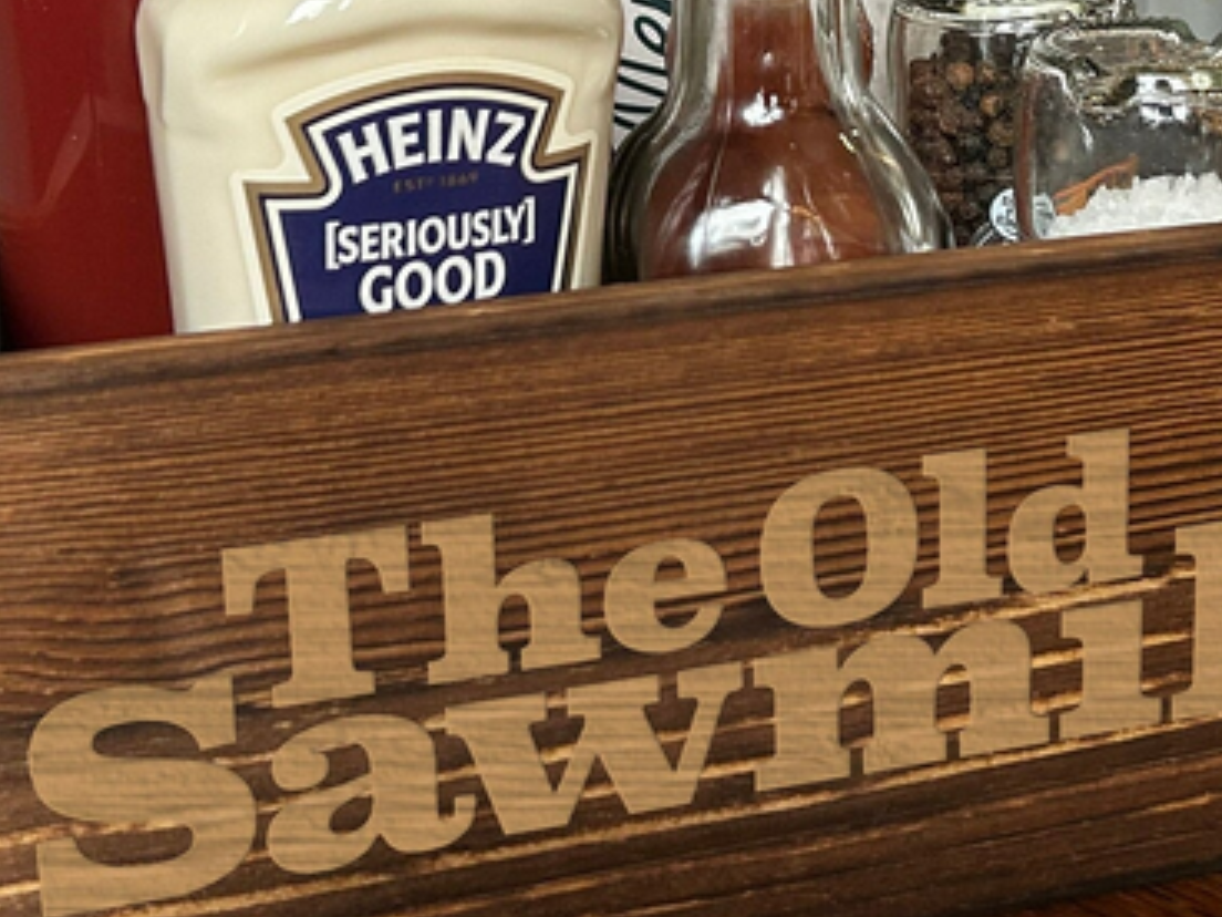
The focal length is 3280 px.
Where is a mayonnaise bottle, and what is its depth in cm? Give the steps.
Position in the image: (376, 107)
Endpoints: (157, 161), (619, 48)
Span in the image = √((619 - 157)² + (161 - 48)²) = 476 px
Physical span ≈ 7.6 cm
Depth = focal length × physical span / span in the image = 3280 × 7.6 / 476 = 52.4 cm
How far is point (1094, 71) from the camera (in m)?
0.574
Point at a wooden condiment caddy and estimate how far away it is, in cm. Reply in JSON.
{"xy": [662, 632], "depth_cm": 52.2}
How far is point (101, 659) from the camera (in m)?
0.499
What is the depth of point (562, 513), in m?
0.513
